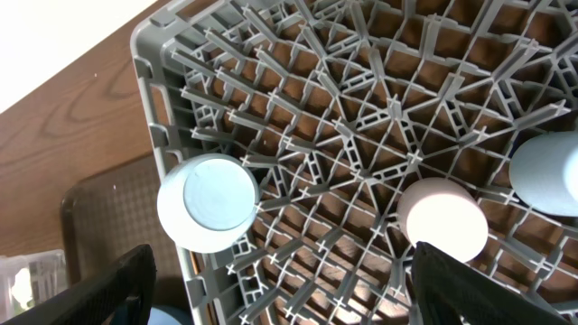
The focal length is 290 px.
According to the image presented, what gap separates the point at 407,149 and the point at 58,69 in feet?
2.202

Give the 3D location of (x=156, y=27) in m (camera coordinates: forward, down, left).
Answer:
(0.380, -0.175, 0.169)

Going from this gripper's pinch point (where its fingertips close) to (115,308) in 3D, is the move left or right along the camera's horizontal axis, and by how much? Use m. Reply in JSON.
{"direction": "left", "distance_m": 0.046}

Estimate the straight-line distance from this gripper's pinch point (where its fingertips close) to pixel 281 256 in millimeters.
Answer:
218

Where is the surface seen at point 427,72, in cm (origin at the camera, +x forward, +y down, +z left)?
(33.0, -10.0, -16.0)

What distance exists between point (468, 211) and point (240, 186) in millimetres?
221

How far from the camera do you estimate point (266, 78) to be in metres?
0.402

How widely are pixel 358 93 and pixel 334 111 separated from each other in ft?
0.118

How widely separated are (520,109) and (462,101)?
5.1cm

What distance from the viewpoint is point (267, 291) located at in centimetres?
37.2

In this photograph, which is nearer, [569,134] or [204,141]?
[569,134]

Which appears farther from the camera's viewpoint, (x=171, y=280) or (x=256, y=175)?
(x=171, y=280)

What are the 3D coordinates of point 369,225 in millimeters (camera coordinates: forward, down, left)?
(345, 76, -98)

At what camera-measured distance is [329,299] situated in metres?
0.350

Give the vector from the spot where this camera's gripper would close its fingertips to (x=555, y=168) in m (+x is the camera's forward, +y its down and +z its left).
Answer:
(0.117, -0.029, -0.197)

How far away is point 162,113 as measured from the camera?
43.4 centimetres

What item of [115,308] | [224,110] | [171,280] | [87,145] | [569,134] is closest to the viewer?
[115,308]

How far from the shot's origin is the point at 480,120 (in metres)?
0.303

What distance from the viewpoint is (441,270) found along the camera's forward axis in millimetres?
83

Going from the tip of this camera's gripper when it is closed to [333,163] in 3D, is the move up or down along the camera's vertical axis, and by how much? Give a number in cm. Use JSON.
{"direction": "up", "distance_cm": 3.1}

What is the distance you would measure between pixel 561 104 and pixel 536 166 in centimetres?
5.2

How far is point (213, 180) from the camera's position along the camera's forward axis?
322 mm

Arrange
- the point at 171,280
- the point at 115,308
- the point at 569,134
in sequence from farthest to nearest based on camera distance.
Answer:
the point at 171,280
the point at 569,134
the point at 115,308

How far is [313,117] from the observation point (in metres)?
0.365

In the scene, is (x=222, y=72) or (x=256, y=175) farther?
(x=256, y=175)

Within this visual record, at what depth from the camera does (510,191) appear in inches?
10.70

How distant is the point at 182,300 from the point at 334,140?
331 mm
